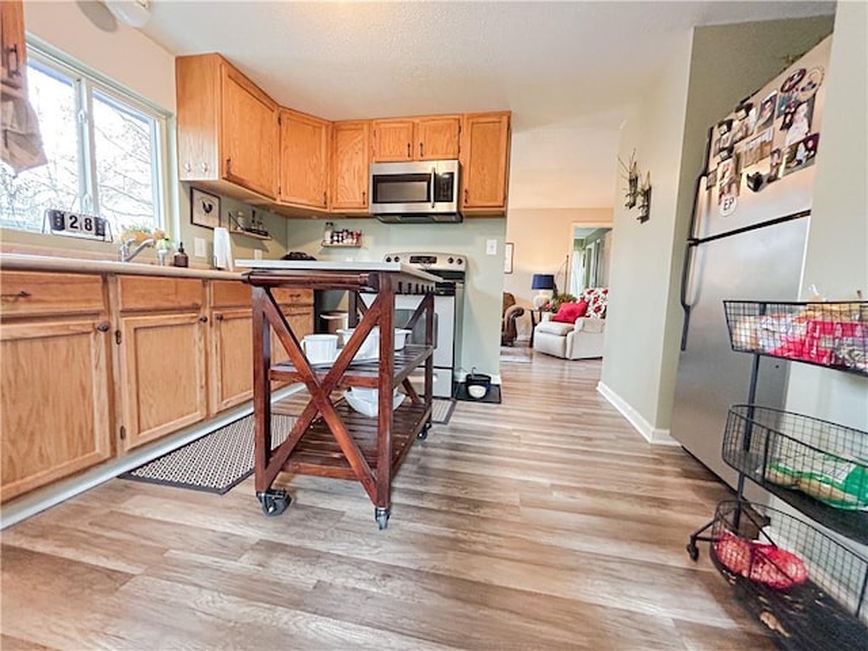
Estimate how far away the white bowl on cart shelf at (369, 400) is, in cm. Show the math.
Edge pixels: (343, 396), (405, 398)
Physical size ≈ 30.5 cm
Apparent size = √((405 - 343)² + (398 - 396)²) = 62 px
Focal length ≈ 370 px
Distance from the camera = focal length · physical size / apparent size = 370 · 30.5 / 62 = 182.0 cm
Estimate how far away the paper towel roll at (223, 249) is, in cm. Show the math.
Edge pixels: (219, 226), (224, 270)
Physical size ≈ 32.3 cm
Apparent size = √((224 - 219)² + (270 - 226)²) = 44 px
Distance from the camera = focal length · physical size / apparent size = 370 · 32.3 / 44 = 271.6 cm
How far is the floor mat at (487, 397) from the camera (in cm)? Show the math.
Edge pixels: (455, 391), (501, 394)
Physical size ≈ 37.8 cm
Apparent size = √((501 - 455)² + (394 - 391)²) = 46 px
Distance from the camera = focal length · physical size / apparent size = 370 · 37.8 / 46 = 304.0 cm
